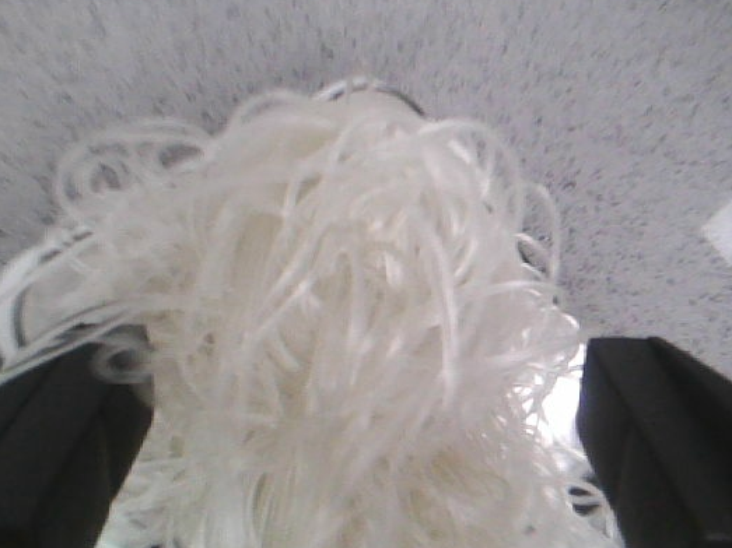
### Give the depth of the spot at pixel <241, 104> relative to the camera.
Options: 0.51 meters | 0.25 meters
0.25 meters

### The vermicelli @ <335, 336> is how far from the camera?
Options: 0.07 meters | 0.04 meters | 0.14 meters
0.14 meters

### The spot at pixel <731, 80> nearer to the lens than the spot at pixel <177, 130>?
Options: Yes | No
No

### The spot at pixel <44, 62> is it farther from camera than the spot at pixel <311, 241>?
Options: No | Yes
Yes

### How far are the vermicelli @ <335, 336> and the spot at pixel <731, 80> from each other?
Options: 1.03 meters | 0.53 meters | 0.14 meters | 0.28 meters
0.28 meters

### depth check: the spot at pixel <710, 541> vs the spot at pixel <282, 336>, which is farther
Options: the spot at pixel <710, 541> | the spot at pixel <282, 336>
the spot at pixel <282, 336>

